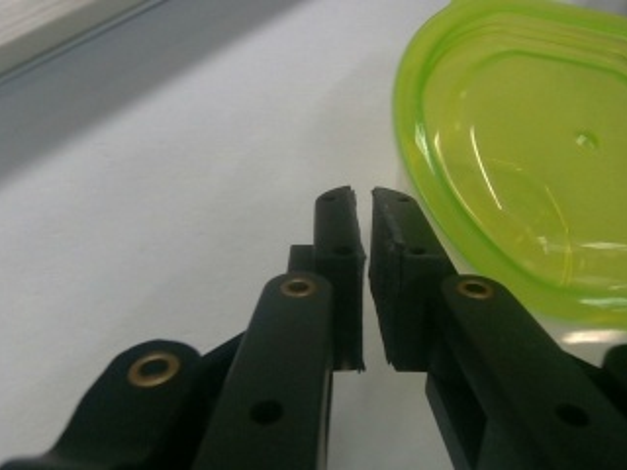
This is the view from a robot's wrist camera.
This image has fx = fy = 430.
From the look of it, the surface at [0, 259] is 143 mm from the camera.
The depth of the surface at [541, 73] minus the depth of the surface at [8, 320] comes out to 51 mm.
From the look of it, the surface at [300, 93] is 185 mm from the camera.
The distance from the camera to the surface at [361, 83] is 191 mm.
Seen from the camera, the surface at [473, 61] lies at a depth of 186 mm.
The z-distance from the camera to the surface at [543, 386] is 54 mm.
